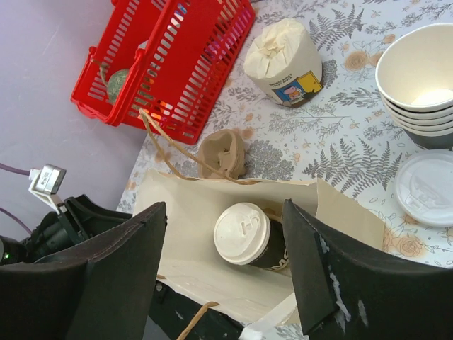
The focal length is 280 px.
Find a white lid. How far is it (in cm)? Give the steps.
Location: (423, 183)
Endpoints: (423, 151), (423, 222)
Apparent span = 222 − 151 = 71 px
Actual span ≈ 9.0 cm
Depth = focal length × actual span ÷ apparent span = 280 × 9.0 ÷ 71 = 35.5 cm
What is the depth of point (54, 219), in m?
0.405
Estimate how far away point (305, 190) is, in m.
0.231
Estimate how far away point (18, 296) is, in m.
0.049
